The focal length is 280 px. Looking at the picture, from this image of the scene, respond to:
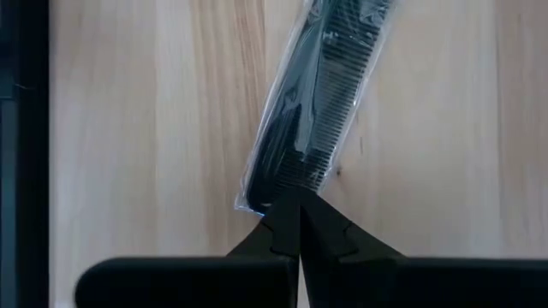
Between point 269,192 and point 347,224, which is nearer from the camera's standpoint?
point 347,224

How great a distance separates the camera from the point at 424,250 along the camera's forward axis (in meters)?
0.107

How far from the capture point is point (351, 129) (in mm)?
107

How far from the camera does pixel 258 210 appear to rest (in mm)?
107

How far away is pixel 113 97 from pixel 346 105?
0.305 feet

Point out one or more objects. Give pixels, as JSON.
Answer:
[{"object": "clear packet", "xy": [317, 94]}]

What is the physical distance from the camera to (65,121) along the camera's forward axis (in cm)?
11.2

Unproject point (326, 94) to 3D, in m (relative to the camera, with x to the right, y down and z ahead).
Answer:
(0.021, -0.022, 0.106)

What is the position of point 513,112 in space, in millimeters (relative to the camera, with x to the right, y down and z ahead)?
(93, -15, 106)

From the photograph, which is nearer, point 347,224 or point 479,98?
point 347,224

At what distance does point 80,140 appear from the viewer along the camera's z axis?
0.368ft

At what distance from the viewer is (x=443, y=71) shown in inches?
4.22

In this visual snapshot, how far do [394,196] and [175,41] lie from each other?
0.106 meters

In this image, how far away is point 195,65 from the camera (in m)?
0.110

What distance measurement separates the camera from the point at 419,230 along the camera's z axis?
10.7cm

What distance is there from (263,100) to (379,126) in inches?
1.80

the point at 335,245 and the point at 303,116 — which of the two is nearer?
the point at 335,245
